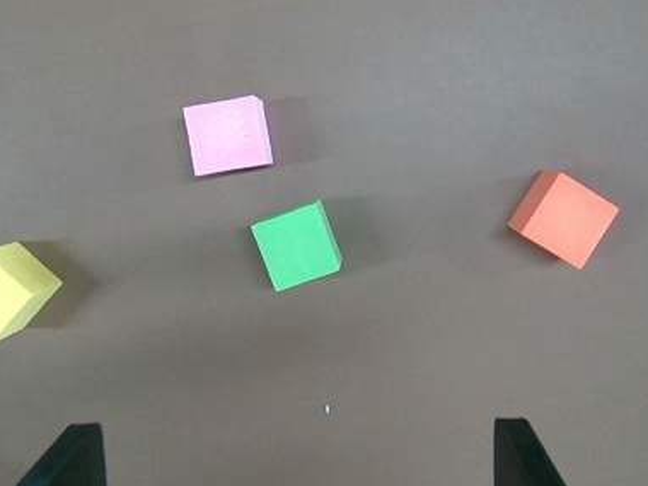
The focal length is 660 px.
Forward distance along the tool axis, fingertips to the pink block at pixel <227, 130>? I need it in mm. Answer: 411 millimeters in the pointing direction.
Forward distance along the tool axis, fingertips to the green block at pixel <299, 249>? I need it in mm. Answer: 404 millimeters in the pointing direction.
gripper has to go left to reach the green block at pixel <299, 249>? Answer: Yes.
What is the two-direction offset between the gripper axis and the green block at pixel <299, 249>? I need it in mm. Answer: Shift 23 millimeters left and 37 millimeters down.
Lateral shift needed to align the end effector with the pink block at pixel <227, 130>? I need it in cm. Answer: 8.4 centimeters left, more or less.
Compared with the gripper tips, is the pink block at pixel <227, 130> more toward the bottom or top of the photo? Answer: The pink block at pixel <227, 130> is closer to the top edge than the gripper tips.
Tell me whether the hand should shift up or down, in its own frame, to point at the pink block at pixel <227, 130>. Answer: Move up.
